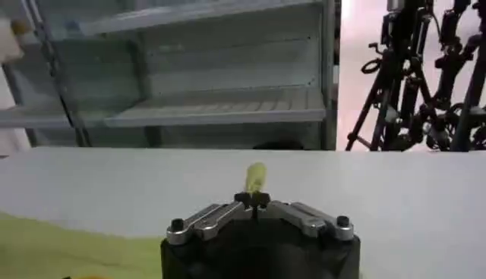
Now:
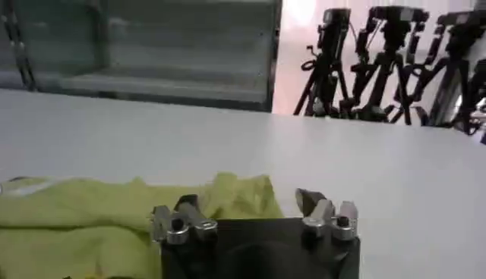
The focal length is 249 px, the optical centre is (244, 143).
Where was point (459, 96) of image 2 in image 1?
out of view
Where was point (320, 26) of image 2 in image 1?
[386, 18]
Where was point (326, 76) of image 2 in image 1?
[399, 78]
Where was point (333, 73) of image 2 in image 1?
[412, 74]
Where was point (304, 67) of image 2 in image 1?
[365, 69]
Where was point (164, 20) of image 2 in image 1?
[201, 40]
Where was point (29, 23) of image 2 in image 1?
[73, 69]
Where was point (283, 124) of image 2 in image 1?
[380, 173]
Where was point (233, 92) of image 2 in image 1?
[285, 112]
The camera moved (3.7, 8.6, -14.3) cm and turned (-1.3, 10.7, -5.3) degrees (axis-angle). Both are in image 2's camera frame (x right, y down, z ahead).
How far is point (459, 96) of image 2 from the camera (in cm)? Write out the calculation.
In image 1: out of view, so can't triangulate
Depth: about 108.8 cm
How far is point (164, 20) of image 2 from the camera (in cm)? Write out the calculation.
In image 1: (201, 40)
Lens distortion: small
Corrected for the turn = (201, 40) rotated by (1.3, -10.7, 5.3) degrees = (161, 22)
Disparity in x = 161 - 164 = -3 px, too small to triangulate
Depth: about 124.3 cm
